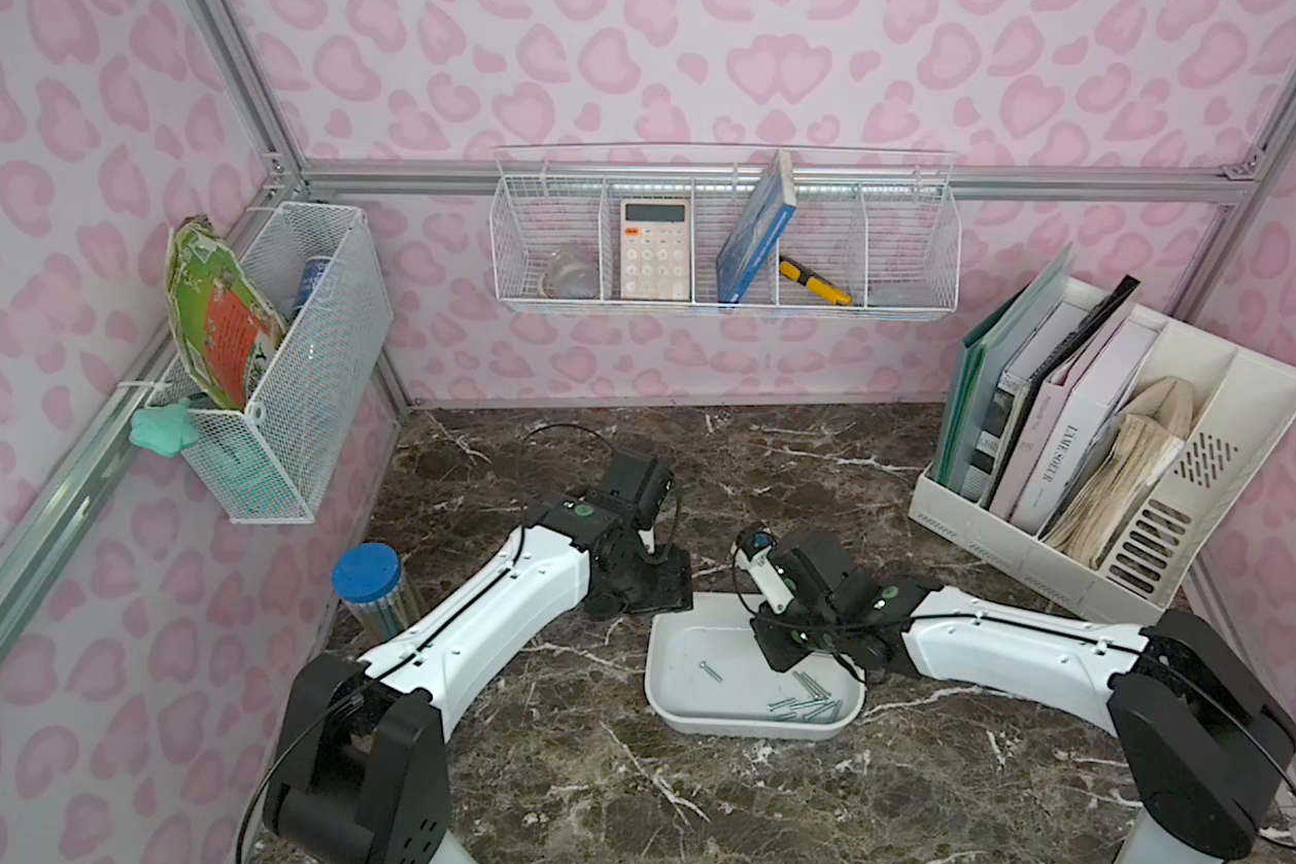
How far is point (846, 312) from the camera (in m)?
0.98
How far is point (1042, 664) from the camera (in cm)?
53.2
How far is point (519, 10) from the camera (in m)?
0.84
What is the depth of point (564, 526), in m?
0.61
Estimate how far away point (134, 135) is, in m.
0.74
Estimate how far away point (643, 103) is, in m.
0.92
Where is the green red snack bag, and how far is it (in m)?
(222, 319), 0.768 m
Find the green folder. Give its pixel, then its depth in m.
(985, 353), 0.842 m
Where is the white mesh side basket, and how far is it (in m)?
(273, 457), 0.743 m
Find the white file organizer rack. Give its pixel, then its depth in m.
(1179, 471), 1.054 m
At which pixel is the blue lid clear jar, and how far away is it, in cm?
(366, 576), 79.4 cm
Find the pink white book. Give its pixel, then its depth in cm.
(1092, 380), 88.9 cm
